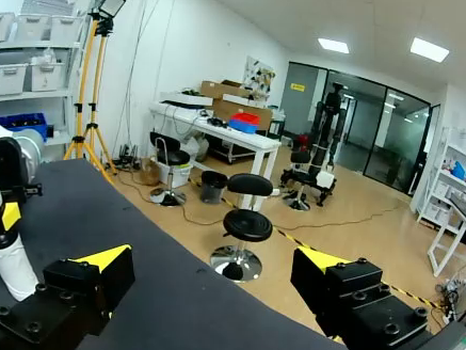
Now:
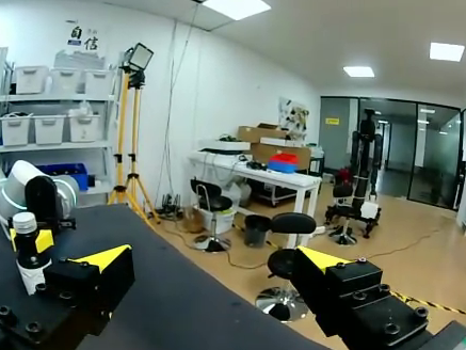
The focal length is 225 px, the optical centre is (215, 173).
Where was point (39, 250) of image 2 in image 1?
[7, 227]
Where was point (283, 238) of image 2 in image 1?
[238, 197]
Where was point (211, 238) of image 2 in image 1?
[167, 192]
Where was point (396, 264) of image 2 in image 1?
[347, 236]
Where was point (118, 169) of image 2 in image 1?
[78, 119]
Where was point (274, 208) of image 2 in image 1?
[230, 165]
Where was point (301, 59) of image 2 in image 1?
[276, 23]
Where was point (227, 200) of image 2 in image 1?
[185, 154]
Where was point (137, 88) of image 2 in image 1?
[103, 35]
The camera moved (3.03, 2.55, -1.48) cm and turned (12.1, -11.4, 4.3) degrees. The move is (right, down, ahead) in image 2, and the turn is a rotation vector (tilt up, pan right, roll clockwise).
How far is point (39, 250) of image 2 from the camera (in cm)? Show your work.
Same point in image 1: (7, 227)
Lens distortion: too large to triangulate
Estimated depth: about 24.4 cm
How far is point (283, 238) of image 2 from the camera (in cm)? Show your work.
Same point in image 1: (238, 197)
Lens distortion: small
With the camera's turn undone = (238, 197) rotated by (-12.1, 11.4, -4.3) degrees = (291, 245)
Disparity in x = 291 - 283 = 8 px, too small to triangulate
Estimated depth: about 231.2 cm
